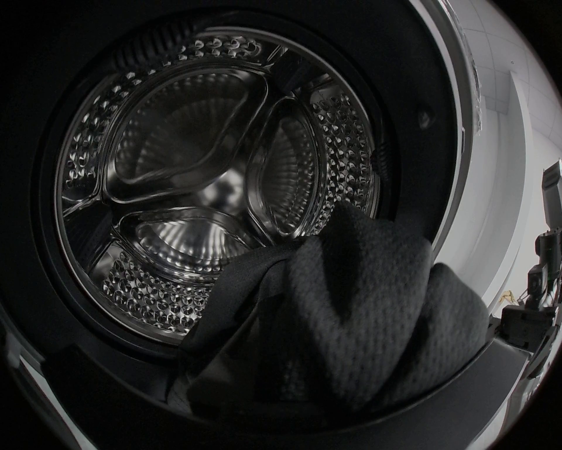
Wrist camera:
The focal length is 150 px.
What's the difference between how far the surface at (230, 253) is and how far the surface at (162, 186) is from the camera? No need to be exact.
The depth of the surface at (230, 253) exceeds that of the surface at (162, 186) by 12 cm.

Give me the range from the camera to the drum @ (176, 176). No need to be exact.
The depth of the drum @ (176, 176) is 25 cm.

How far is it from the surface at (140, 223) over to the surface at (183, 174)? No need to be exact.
Measured in 3D, the distance from the surface at (140, 223) to the surface at (183, 174) is 15 cm.

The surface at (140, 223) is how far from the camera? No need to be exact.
Measured from the camera, the surface at (140, 223) is 25 cm away.

